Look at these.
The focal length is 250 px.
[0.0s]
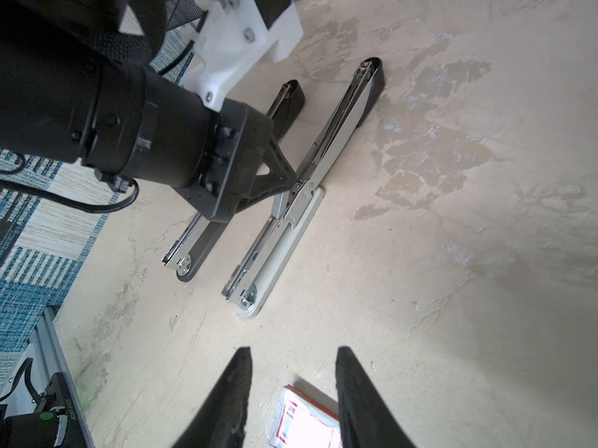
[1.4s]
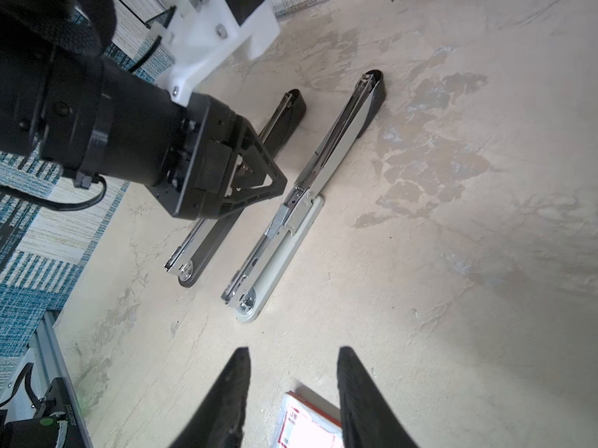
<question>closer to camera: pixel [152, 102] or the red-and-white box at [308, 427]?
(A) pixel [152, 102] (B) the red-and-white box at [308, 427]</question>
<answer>A</answer>
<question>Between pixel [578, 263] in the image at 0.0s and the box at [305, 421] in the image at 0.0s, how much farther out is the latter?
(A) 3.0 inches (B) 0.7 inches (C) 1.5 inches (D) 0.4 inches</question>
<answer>C</answer>
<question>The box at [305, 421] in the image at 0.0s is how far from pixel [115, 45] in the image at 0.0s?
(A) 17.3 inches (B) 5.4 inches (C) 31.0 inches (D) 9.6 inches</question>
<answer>D</answer>
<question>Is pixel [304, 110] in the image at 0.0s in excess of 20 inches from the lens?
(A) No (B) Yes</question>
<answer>A</answer>
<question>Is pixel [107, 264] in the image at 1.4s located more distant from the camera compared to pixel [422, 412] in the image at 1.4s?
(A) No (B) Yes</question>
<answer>B</answer>
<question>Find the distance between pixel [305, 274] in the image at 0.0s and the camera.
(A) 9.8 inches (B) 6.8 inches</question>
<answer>A</answer>
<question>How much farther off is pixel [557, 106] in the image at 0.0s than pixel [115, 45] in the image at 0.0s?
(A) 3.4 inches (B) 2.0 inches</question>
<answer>A</answer>
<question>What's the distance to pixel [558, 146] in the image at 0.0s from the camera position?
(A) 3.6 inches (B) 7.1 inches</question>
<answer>B</answer>
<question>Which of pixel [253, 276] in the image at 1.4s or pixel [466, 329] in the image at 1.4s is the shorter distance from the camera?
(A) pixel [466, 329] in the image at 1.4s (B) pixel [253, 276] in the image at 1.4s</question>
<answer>A</answer>
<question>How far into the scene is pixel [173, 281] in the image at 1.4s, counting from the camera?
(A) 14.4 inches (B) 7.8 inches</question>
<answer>A</answer>
